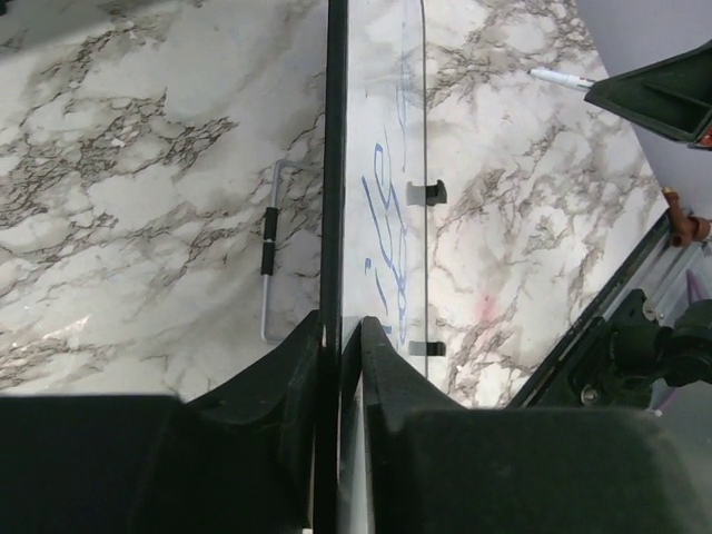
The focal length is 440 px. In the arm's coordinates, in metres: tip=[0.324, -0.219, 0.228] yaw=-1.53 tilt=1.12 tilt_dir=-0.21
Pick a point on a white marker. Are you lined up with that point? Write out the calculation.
White marker: at (574, 82)
Where the gripper would land, going straight down: (222, 341)
Error right in the picture ≈ 0.231 m
Error up in the picture ≈ 0.203 m
Picture right, in the arm's axes = (cos(yaw), sin(yaw)) = (cos(-1.53), sin(-1.53)) = (0.041, -0.999)
Picture up, in the arm's axes = (-sin(yaw), cos(yaw)) = (0.999, 0.041)
Move = error right × picture right + error up × picture up = 0.231 × (0.041, -0.999) + 0.203 × (0.999, 0.041) = (0.212, -0.222) m
New position = tip + move = (0.324, -0.219) + (0.212, -0.222) = (0.536, -0.441) m
Length of the move = √(0.212² + (-0.222)²) = 0.307 m
Lined up (within 0.02 m)? 0.307 ≥ 0.02, so no
